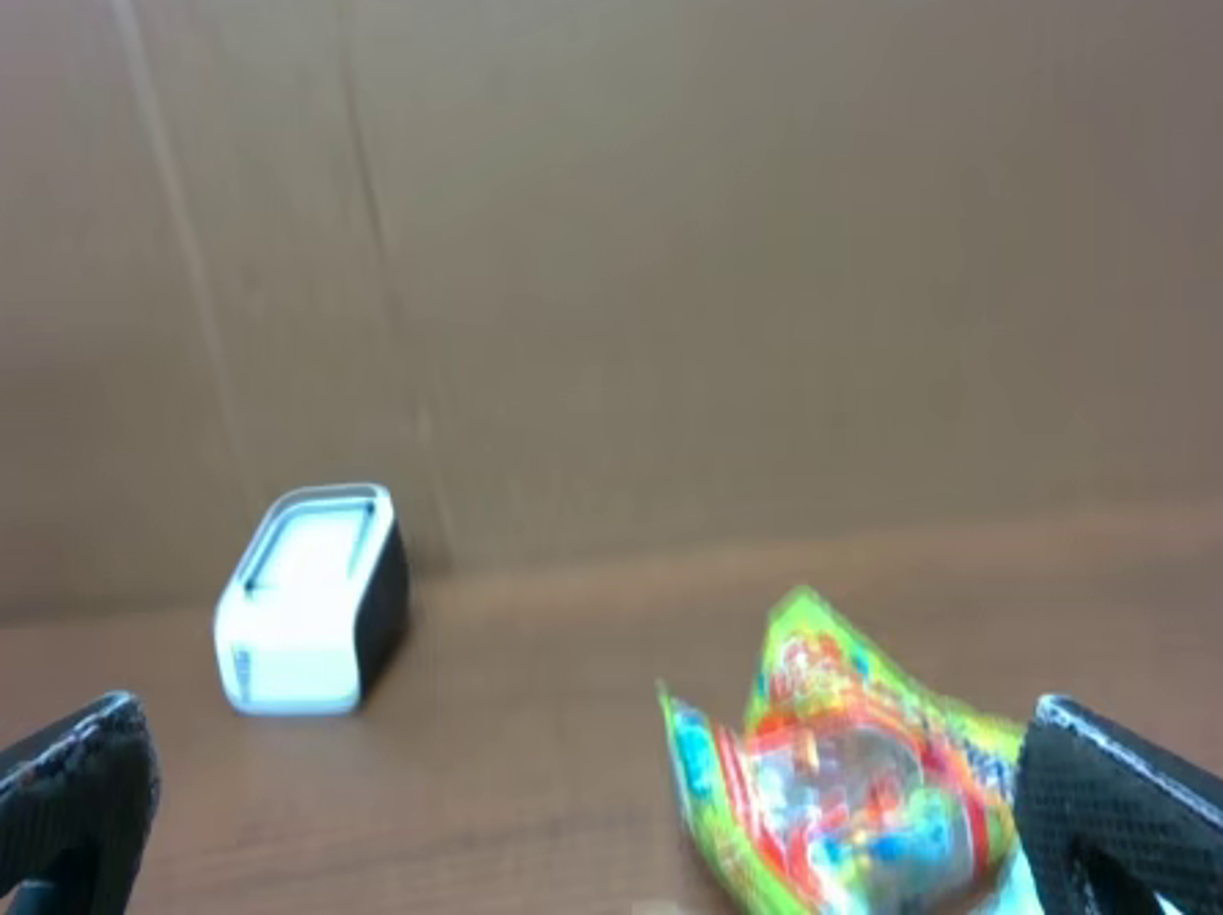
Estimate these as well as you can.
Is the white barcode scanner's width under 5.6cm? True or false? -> False.
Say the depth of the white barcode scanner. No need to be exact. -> I'd say 52cm.
